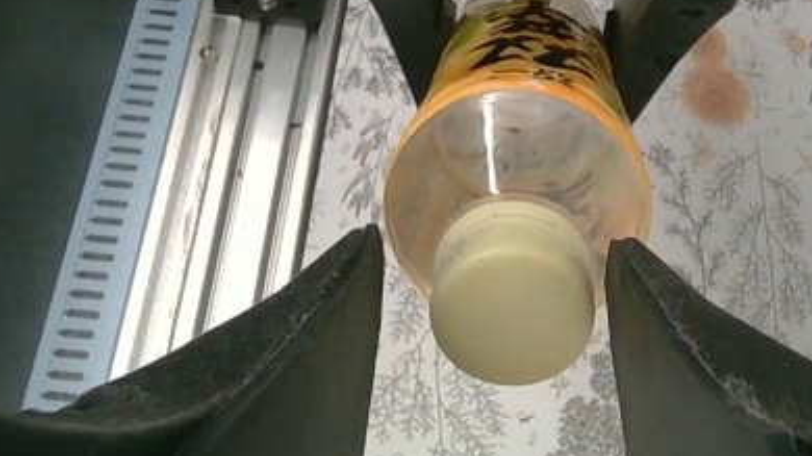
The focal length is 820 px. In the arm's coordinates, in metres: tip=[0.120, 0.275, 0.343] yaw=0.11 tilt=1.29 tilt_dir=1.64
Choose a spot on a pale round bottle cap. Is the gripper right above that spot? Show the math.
Pale round bottle cap: at (515, 296)
Going straight down, the gripper lands at: (494, 254)
Error right in the picture ~ 0.003 m
Error up in the picture ~ -0.008 m
Picture right, in the arm's axes = (cos(yaw), sin(yaw)) = (cos(0.11), sin(0.11)) = (0.994, 0.110)
Picture up, in the arm's axes = (-sin(yaw), cos(yaw)) = (-0.110, 0.994)
Move = error right * picture right + error up * picture up = 0.003 * (0.994, 0.110) + (-0.008) * (-0.110, 0.994) = (0.004, -0.008) m
Target = tip + move = (0.120, 0.275) + (0.004, -0.008) = (0.124, 0.267) m
Distance to move = sqrt(0.004**2 + (-0.008)**2) = 0.009 m
Lined up (within 0.02 m)? 0.009 < 0.02, so yes
